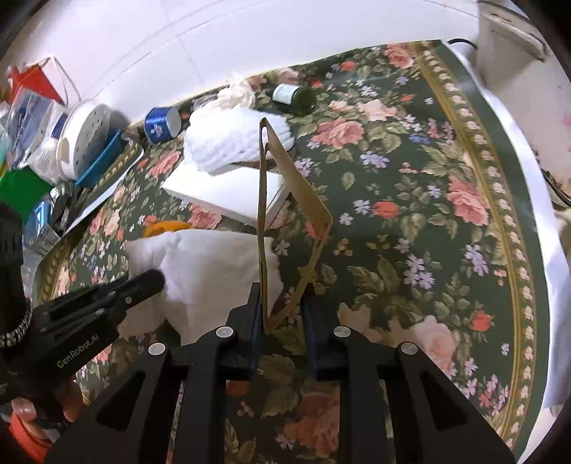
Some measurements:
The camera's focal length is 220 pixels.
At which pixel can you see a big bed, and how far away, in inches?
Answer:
I don't see a big bed.
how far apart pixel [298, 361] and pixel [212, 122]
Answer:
Around 8.6 in.
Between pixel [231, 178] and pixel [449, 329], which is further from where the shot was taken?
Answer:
Pixel [231, 178].
